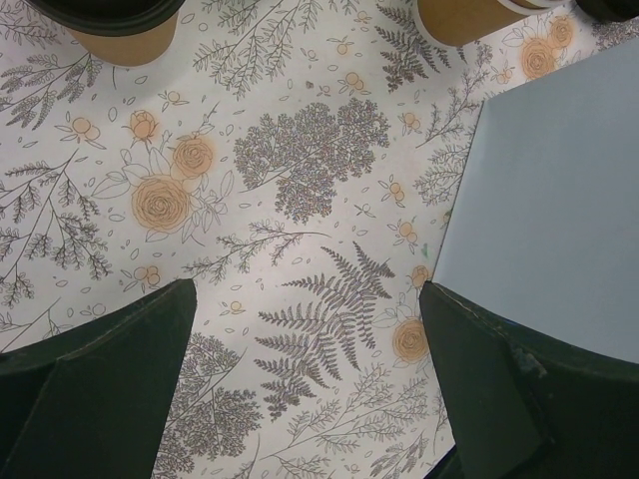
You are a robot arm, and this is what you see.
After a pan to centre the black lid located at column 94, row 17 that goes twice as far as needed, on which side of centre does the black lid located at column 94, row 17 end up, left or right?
right
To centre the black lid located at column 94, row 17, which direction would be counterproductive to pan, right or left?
right
